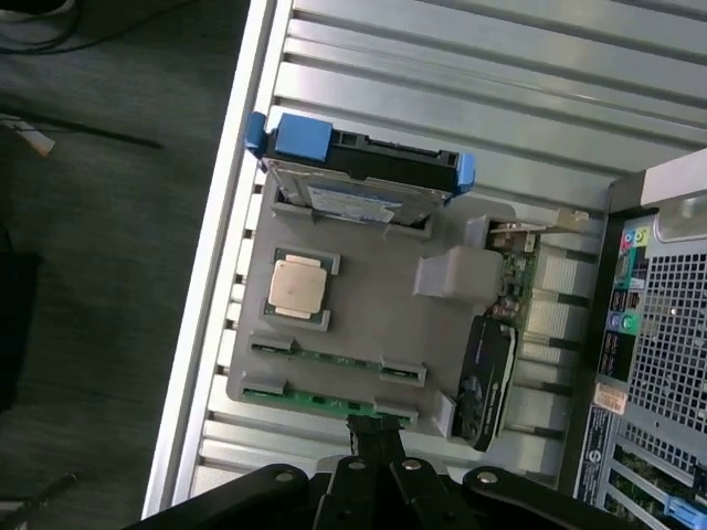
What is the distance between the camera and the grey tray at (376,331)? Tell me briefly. It's about 36.9 centimeters away.
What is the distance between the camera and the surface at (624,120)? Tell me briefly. It's about 38.8 centimeters away.
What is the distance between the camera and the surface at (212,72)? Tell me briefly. It's about 123.8 centimeters away.
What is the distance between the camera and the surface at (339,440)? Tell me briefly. It's about 37.4 centimeters away.
